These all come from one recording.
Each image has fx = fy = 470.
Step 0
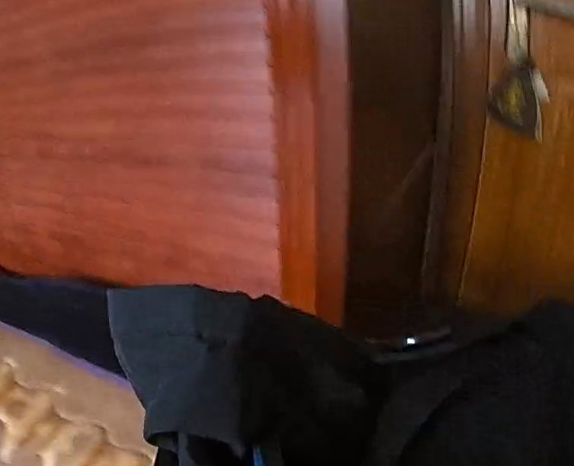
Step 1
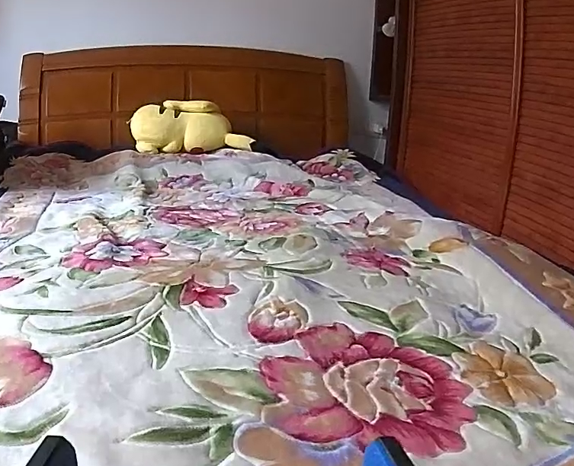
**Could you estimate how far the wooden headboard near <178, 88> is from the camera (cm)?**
186.8

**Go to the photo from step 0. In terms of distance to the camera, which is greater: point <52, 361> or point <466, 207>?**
point <466, 207>

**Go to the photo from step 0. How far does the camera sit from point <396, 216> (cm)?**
59.1

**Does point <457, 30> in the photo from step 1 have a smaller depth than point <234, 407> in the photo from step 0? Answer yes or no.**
no

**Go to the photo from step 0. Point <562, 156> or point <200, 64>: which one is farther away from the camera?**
point <562, 156>

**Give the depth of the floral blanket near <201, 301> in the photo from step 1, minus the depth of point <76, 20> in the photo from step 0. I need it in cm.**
25.3

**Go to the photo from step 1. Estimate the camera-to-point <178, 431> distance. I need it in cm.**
39.4

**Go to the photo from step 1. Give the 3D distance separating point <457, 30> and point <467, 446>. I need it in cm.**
140.3

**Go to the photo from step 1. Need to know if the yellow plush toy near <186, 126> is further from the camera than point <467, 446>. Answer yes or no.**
yes

